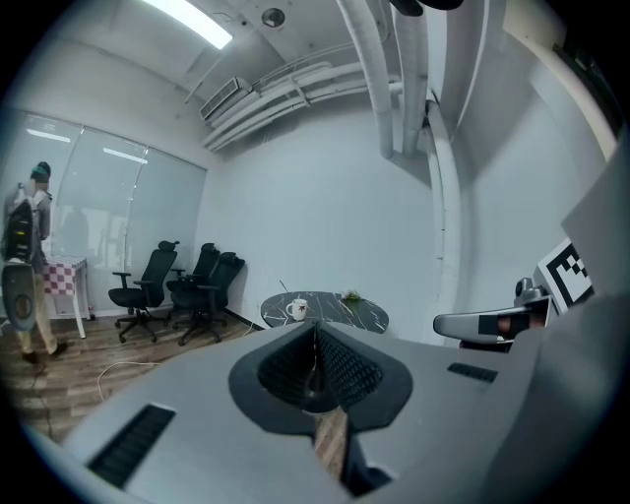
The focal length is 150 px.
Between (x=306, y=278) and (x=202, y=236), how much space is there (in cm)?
216.3

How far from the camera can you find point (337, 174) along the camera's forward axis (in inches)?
57.17

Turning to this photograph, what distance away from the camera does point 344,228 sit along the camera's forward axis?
4.555ft

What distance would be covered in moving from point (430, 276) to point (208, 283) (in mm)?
2625

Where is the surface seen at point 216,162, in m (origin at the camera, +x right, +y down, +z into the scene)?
(-1.945, -1.706, 2.390)

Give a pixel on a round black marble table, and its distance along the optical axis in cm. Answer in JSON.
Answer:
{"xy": [340, 314], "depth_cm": 86.2}

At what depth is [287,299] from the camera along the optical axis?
106.8 cm

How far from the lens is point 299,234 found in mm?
1591

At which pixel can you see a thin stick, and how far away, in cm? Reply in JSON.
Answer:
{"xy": [283, 286], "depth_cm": 164.4}

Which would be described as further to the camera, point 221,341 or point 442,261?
point 221,341

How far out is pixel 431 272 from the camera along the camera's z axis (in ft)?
3.426

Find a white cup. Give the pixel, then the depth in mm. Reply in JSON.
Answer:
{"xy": [296, 310], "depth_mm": 739}

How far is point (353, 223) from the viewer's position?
1.353 m

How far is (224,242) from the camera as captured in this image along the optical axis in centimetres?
217.1

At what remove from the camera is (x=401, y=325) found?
1.109 m

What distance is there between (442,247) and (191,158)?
3526 millimetres

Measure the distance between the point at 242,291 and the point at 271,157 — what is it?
1.960 metres

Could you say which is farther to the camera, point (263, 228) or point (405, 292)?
point (263, 228)

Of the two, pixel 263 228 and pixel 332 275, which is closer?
pixel 332 275

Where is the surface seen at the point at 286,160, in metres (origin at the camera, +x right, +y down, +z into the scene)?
(-0.362, -1.148, 1.757)
